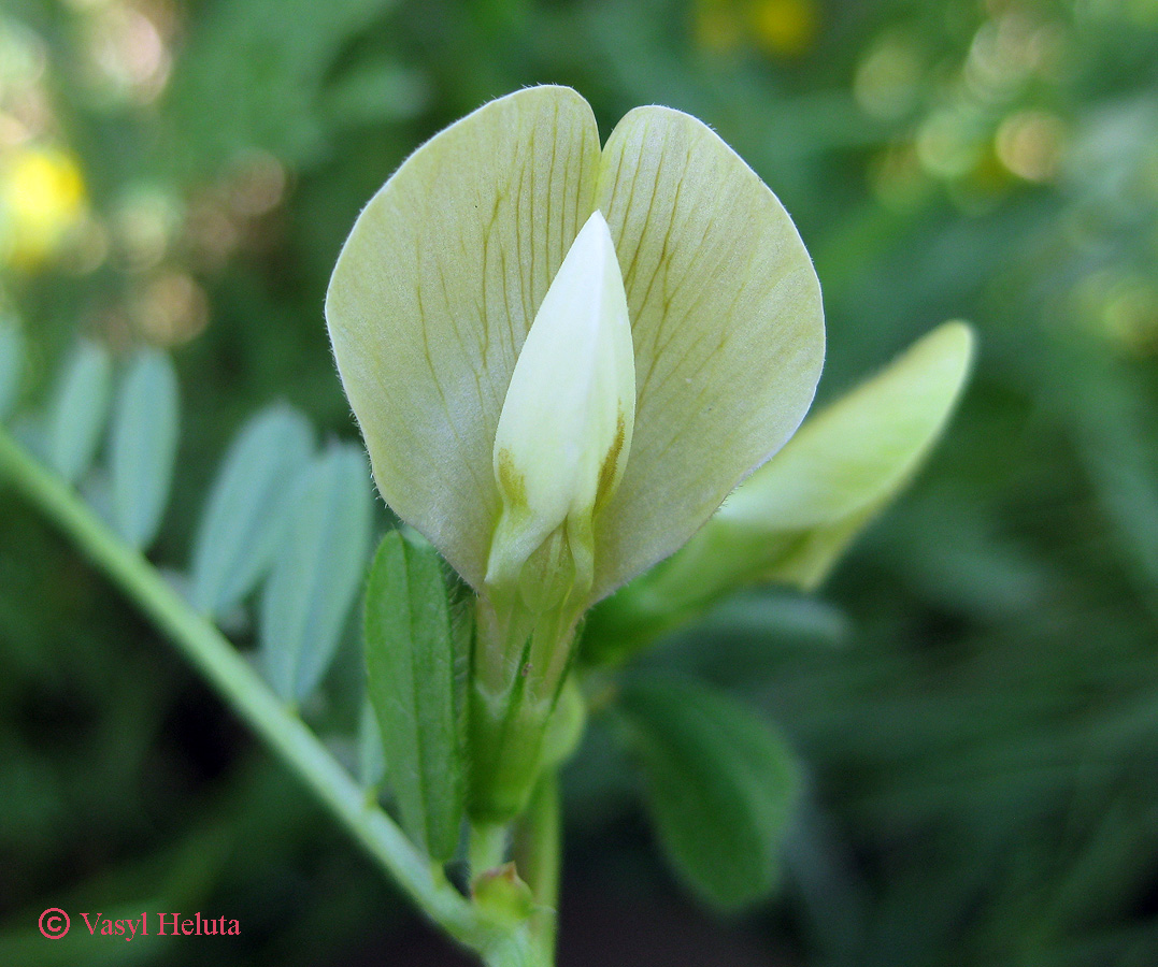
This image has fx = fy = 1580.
Relative to the camera, the flower standard petal near x=457, y=302 sits at a depth of 6 cm.
Seen from the camera, the green leaflet near x=417, y=691 lies at a depth of 6 cm.
The spot at x=534, y=625 and the spot at x=533, y=138 are 2 cm apart.
